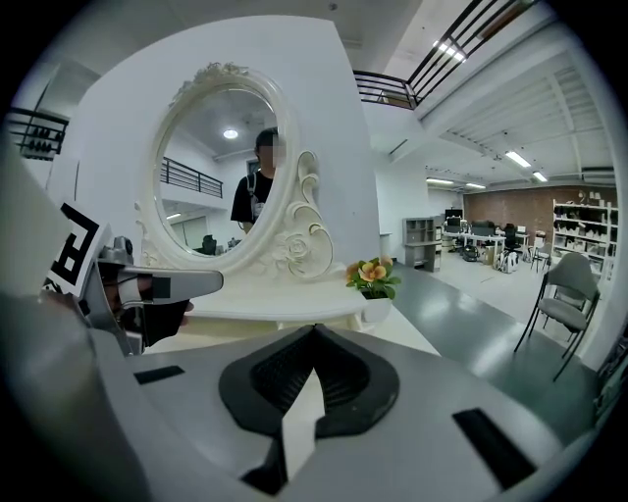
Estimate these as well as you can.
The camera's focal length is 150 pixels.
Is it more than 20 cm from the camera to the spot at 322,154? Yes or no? Yes
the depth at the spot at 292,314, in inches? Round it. 9 in
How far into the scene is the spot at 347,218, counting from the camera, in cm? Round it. 38 cm
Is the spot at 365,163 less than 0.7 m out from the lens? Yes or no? Yes
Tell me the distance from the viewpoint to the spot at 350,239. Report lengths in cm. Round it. 39 cm
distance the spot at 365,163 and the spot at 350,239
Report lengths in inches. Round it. 8 in
